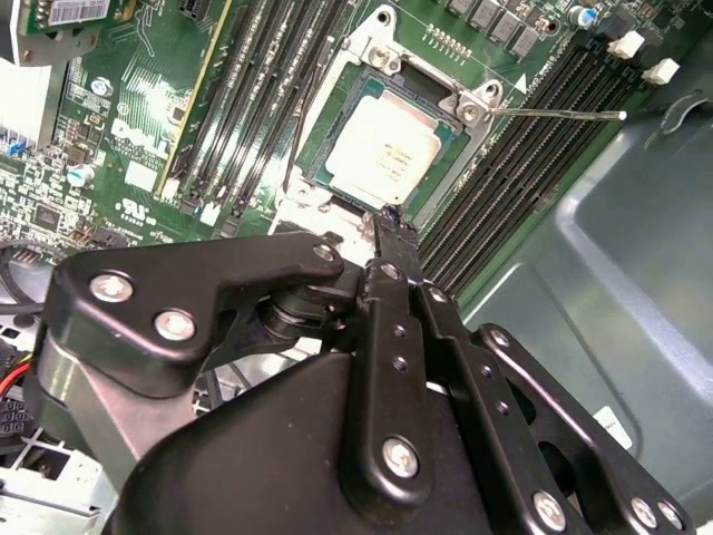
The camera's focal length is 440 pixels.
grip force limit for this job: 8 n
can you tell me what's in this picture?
a black robot gripper is reaching over a green computer motherboard with an exposed cpu, long slots beside it and a grey metal panel to the right.
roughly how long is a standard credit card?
a standard credit card is about 8.6 cm long.
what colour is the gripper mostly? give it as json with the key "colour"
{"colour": "black"}
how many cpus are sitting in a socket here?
there's one cpu in a socket.
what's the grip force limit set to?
8 n
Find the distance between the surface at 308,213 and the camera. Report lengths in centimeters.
21
